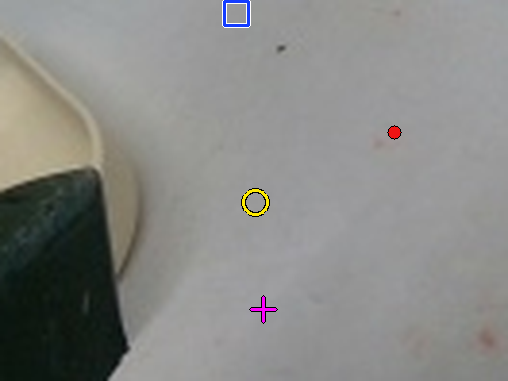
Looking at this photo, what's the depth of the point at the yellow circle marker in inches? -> ~7.4 in
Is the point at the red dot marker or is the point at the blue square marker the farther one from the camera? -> The point at the blue square marker
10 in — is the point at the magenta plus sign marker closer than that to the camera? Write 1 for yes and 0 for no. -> 1
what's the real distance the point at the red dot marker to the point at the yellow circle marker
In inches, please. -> ~1.4 in
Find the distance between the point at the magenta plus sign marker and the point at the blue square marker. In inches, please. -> ~3.5 in
